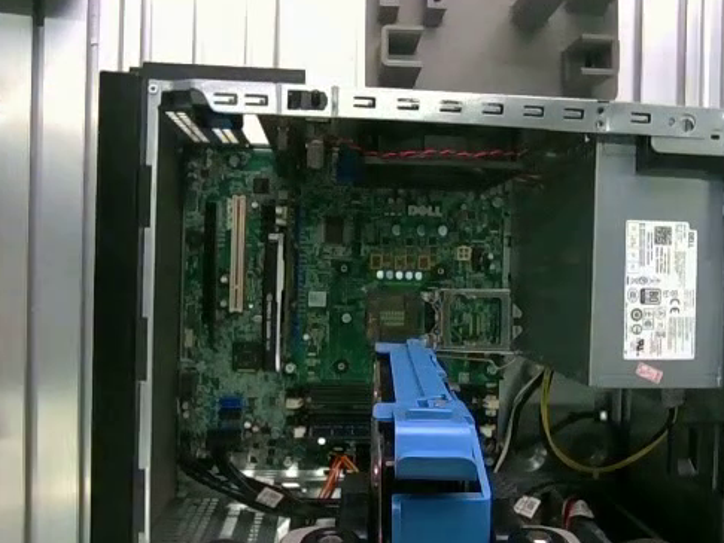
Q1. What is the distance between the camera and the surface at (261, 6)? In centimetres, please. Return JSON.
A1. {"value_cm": 46.8}

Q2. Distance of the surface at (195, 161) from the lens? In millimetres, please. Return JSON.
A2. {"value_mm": 446}

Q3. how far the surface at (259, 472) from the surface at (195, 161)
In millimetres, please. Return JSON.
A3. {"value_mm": 239}

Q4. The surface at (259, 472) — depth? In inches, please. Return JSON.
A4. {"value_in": 17.6}

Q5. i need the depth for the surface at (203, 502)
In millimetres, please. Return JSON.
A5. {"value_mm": 436}

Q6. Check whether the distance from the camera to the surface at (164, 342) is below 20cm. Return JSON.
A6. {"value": false}

